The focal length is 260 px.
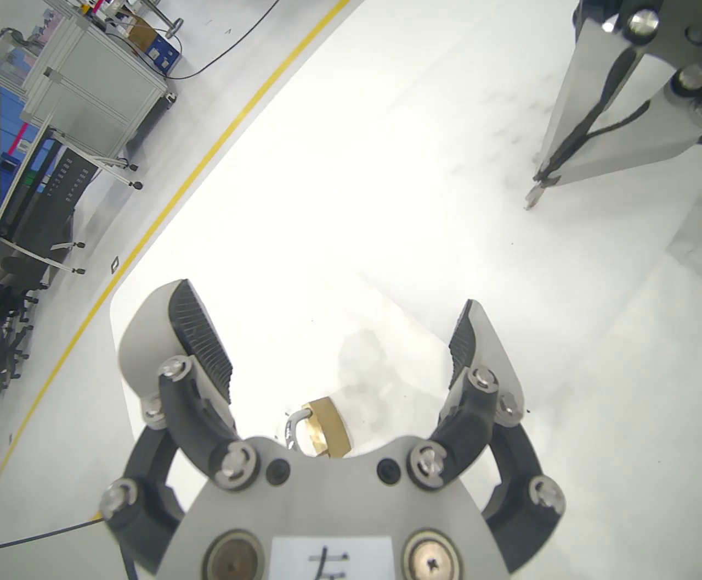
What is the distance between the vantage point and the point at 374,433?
0.671 feet

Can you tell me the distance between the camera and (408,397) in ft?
0.653

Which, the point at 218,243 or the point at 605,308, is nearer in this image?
the point at 605,308

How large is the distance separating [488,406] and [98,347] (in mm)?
2531

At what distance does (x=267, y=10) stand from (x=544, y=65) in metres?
2.700

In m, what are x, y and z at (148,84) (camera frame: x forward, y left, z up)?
(2.124, 1.675, 1.780)

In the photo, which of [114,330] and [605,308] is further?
[114,330]

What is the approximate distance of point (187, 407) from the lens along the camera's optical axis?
73 millimetres

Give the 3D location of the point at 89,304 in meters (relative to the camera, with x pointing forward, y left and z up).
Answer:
(2.053, 2.073, -0.114)

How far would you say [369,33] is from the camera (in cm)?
29.8

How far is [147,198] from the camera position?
1.985m

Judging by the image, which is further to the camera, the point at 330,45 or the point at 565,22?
the point at 330,45

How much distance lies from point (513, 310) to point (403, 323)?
78 mm

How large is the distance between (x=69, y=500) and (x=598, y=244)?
2.982m

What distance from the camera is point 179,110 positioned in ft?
6.941

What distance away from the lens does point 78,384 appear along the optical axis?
72.94 inches

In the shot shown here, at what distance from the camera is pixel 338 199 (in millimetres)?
265
